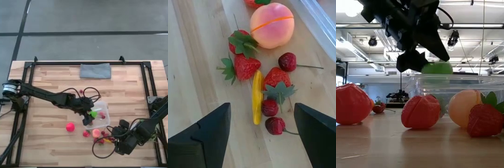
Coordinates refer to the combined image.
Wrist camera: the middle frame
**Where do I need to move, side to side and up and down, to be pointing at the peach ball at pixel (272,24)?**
Right: 0.011 meters; up: 0.057 meters

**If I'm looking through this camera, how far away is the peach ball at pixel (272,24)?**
0.164 meters

